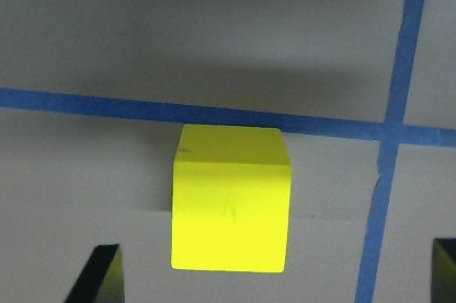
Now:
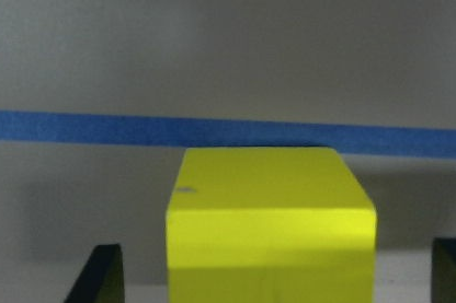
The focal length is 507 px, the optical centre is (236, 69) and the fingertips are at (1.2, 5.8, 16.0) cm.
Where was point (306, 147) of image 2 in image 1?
[261, 127]
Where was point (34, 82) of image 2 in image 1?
[87, 75]
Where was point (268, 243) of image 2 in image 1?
[231, 183]
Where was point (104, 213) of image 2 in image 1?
[131, 165]
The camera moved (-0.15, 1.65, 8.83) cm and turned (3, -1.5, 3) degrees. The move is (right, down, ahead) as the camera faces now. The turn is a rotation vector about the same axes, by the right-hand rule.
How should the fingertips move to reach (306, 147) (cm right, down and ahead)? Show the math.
In image 1: (261, 127)
Lens distortion: small
Corrected for the turn = (261, 127) rotated by (-3, 1.5, -3) degrees = (278, 152)
Shift in x = 278 - 306 = -28 px
Pixels from centre = 278 - 236 = 42 px
Depth = (focal length * move right - pixels from centre * move ahead) / shift = (507 * (-0.15) - 42 * 8.83) / (-28) = (-76.05 - 370.86) / (-28) = -446.91 / (-28) = 16.0 cm
Right of the camera = (x - centre x) * depth / focal length = (306 - 236) * 16.0 / 507 = 2.2 cm
Down from the camera = (y - centre y) * depth / focal length = (147 - 69) * 16.0 / 507 = 2.5 cm
From the fingertips = (right, down, depth) - fingertips = (2.2, 2.5, 16.0) - (1.2, 5.8, 16.0) = (1.0, -3.3, 0.0) cm
Between the fingers? no
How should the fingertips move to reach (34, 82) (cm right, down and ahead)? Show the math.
In image 1: (87, 75)
Lens distortion: small
Corrected for the turn = (87, 75) rotated by (-3, 1.5, -3) degrees = (102, 109)
Shift in x = 102 - 34 = 68 px
Pixels from centre = 102 - 236 = -134 px
Depth = (focal length * move right - pixels from centre * move ahead) / shift = (507 * (-0.15) - (-134) * 8.83) / 68 = (-76.05 - (-1183.22)) / 68 = 1107.17 / 68 = 16.3 cm
Right of the camera = (x - centre x) * depth / focal length = (34 - 236) * 16.3 / 507 = -6.5 cm
Down from the camera = (y - centre y) * depth / focal length = (82 - 69) * 16.3 / 507 = 0.4 cm
From the fingertips = (right, down, depth) - fingertips = (-6.5, 0.4, 16.3) - (1.2, 5.8, 16.0) = (-7.7, -5.4, 0.3) cm
Between the fingers? no
